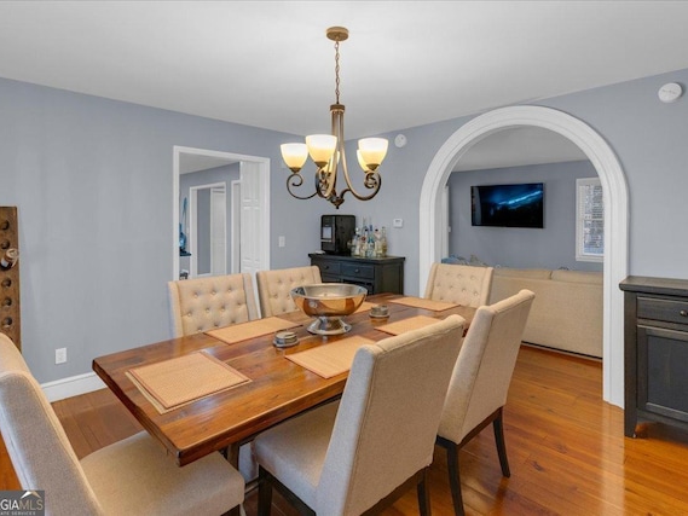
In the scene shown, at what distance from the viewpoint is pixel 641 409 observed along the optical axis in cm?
242

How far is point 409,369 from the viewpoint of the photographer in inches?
47.7

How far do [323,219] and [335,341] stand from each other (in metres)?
2.89

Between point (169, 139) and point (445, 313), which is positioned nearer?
point (445, 313)

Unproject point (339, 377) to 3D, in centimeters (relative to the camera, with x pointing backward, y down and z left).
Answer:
(-149, 44, 2)

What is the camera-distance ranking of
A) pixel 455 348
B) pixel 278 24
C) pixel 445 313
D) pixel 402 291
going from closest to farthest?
pixel 455 348 → pixel 278 24 → pixel 445 313 → pixel 402 291

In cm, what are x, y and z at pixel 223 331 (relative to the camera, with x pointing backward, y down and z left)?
(-208, 37, 61)

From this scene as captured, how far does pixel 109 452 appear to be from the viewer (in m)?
1.45

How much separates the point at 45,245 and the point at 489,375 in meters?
3.10

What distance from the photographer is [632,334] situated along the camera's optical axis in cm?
244

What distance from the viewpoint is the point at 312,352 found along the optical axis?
1.76 m

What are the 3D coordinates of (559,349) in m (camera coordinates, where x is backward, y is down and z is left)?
(-3.88, 0.89, -2.09)

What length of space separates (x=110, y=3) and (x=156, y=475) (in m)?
1.98

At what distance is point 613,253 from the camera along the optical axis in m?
2.83

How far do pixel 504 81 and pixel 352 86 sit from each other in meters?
1.06

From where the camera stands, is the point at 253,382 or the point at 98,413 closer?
the point at 253,382

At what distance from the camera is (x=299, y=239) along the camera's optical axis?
4608 millimetres

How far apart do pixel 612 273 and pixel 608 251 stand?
6.2 inches

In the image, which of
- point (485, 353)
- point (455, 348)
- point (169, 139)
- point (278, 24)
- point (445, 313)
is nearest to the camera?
point (455, 348)

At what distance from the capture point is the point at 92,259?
320 cm

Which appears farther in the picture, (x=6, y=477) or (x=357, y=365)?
(x=6, y=477)

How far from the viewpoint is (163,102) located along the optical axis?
331 centimetres

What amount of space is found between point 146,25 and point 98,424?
7.98 feet
